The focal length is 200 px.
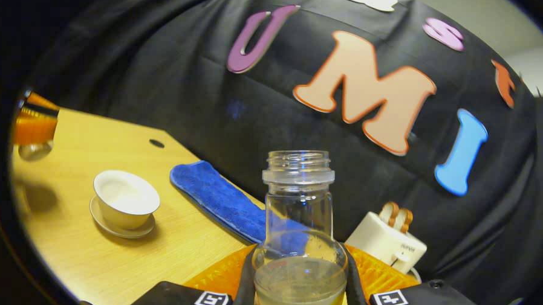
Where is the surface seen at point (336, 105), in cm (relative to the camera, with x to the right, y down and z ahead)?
(20.7, -17.5, 58.4)

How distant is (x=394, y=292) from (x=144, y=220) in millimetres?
306

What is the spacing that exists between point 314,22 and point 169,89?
718mm

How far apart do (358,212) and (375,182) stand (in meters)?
0.132

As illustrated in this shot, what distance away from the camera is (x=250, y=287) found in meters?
0.084

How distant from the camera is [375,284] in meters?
0.069

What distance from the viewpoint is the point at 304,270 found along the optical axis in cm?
9.3

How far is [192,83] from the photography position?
754mm

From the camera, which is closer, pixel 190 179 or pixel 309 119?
pixel 190 179

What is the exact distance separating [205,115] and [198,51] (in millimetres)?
386

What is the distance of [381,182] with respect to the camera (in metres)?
0.543

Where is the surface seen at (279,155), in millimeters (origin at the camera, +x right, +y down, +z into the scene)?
(5, 2, 117)

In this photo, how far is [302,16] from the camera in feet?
1.965

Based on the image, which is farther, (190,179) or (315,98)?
(315,98)

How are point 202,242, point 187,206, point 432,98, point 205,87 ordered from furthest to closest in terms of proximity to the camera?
point 205,87 > point 432,98 > point 187,206 > point 202,242

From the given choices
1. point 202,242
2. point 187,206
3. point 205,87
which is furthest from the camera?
point 205,87

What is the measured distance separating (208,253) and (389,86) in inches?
28.84

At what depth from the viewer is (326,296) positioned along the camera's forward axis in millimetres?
81

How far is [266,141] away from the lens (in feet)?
2.117

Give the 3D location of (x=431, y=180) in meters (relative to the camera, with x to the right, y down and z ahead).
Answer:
(0.539, 0.102, 0.482)

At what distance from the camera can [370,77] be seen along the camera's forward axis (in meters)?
0.550

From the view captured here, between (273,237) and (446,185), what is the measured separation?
0.702m

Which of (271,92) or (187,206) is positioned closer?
(187,206)
